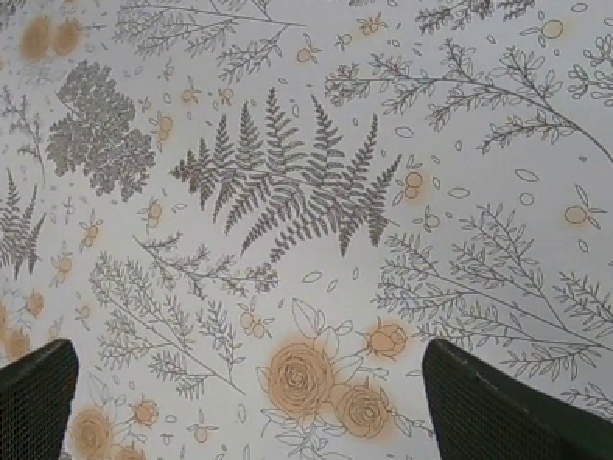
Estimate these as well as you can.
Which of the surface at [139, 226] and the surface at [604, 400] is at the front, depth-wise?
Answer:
the surface at [604, 400]
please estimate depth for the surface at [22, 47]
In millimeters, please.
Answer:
509 mm
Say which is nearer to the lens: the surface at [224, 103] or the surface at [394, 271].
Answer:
the surface at [394, 271]
